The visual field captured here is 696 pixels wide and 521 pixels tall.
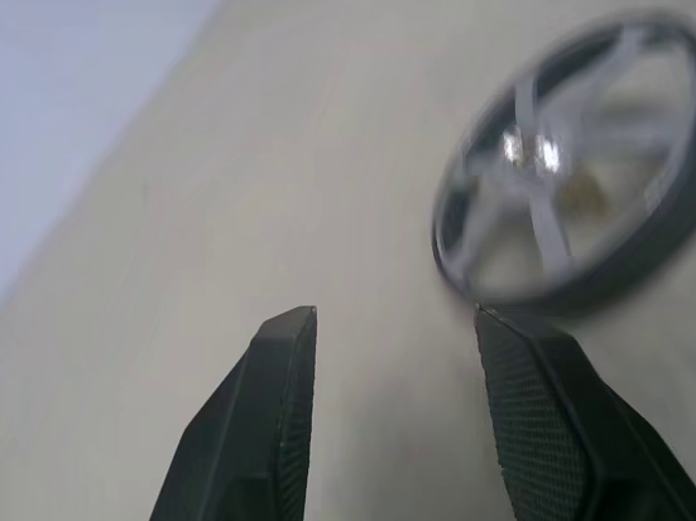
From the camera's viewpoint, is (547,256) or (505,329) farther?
(547,256)

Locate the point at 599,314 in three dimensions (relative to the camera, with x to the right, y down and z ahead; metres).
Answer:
(0.060, 0.013, 0.119)

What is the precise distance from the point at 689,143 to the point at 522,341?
71 millimetres

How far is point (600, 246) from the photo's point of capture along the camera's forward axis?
0.117 meters

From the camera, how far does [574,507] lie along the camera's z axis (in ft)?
0.198

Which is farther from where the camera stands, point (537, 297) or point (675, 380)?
point (537, 297)

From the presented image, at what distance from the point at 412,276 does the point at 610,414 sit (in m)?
0.103

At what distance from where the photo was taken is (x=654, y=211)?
0.364 feet

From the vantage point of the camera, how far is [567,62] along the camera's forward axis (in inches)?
5.48

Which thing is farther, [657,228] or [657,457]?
[657,228]

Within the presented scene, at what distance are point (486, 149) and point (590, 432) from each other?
0.109 metres

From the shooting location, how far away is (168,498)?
0.190 feet

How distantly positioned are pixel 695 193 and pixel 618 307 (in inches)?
1.18

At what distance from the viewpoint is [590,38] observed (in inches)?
5.30

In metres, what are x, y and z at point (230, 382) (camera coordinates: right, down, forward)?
(-0.017, 0.017, 0.070)

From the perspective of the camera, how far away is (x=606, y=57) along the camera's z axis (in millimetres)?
133

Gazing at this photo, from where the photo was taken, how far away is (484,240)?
153mm

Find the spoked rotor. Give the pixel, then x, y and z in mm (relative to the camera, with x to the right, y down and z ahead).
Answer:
(584, 182), at (65, -21, 137)
